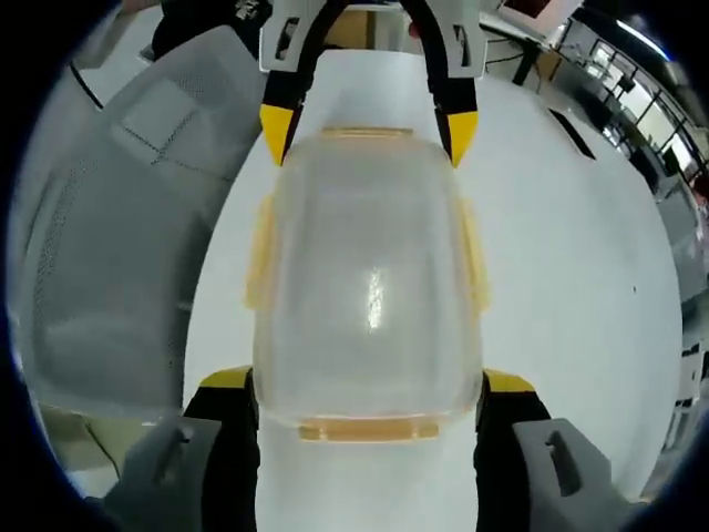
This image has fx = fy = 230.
What is the distance between the camera and the surface at (332, 210), in m? 0.203 metres
how far away is the surface at (421, 183) from the camera in this shot
I need it in m. 0.209 metres
Is the surface at (463, 146) less than 0.05 metres out from the lens? (Y/N) N
Which is closer to the camera if you compare the surface at (489, 261) and the surface at (451, 442)? The surface at (451, 442)
how far the surface at (463, 146) from the surface at (332, 210)
I need it in m. 0.122 metres
Find the distance between the surface at (496, 201) and the camera. I need it in m. 0.208 metres
From where this photo was taken, how far away is the surface at (224, 218), in m? 0.200 metres
Based on this photo, what's the distance between the surface at (224, 218) and the surface at (496, 201), in m? 0.277 metres
